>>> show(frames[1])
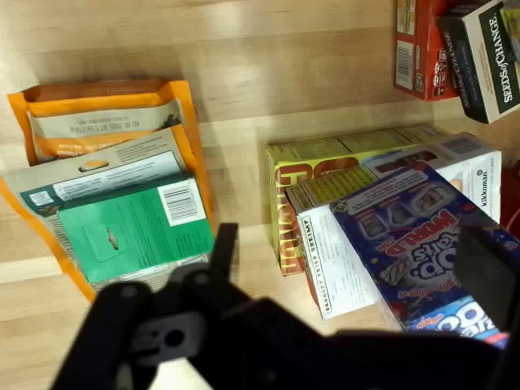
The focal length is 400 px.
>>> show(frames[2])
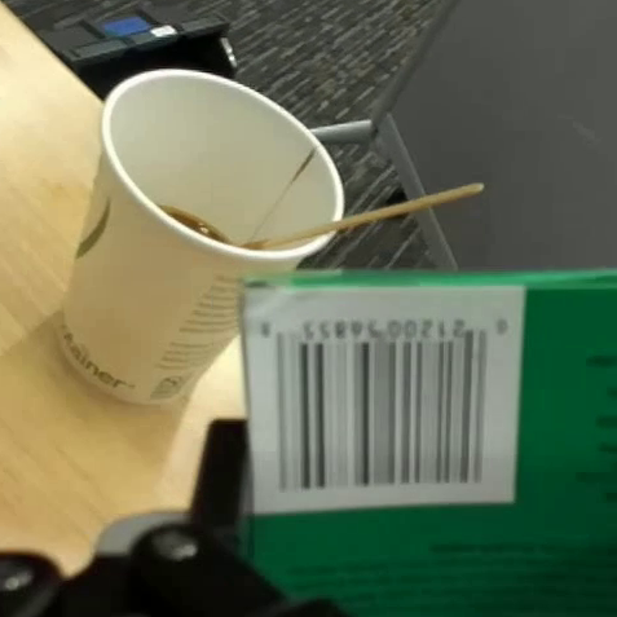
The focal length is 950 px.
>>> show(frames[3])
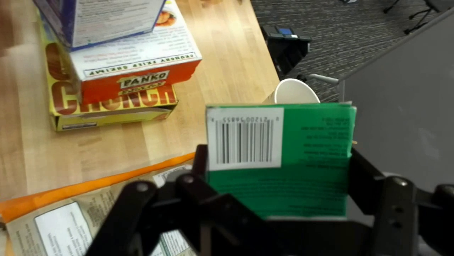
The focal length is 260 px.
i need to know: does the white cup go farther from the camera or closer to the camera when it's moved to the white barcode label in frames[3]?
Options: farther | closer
closer

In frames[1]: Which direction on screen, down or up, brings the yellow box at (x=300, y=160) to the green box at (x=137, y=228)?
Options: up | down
down

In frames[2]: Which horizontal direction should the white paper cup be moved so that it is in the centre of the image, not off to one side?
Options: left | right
right

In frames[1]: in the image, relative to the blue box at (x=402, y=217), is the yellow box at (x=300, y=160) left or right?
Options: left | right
left

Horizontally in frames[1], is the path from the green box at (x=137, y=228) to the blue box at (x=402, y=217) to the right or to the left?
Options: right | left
right

